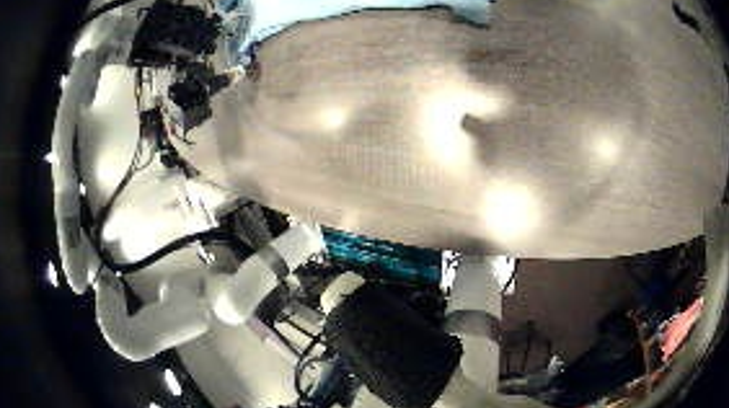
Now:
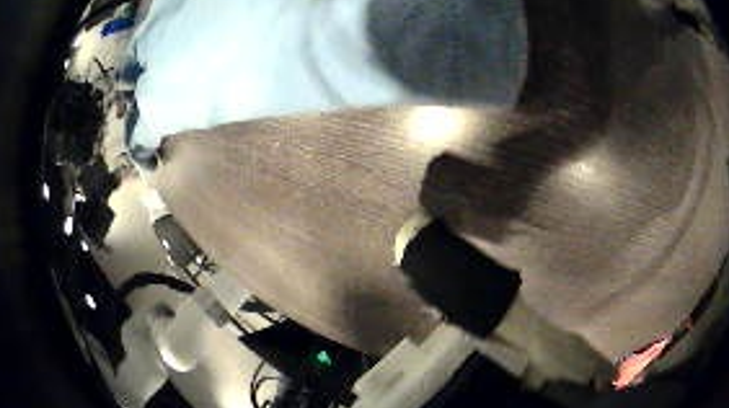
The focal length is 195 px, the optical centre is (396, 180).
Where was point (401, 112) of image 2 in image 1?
[413, 49]
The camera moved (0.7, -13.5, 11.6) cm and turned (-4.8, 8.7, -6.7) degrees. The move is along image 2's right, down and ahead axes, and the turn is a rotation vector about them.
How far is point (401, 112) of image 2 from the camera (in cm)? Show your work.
Same point in image 1: (413, 49)
Lens distortion: too large to triangulate
Depth by eye ≈ 6.2 cm
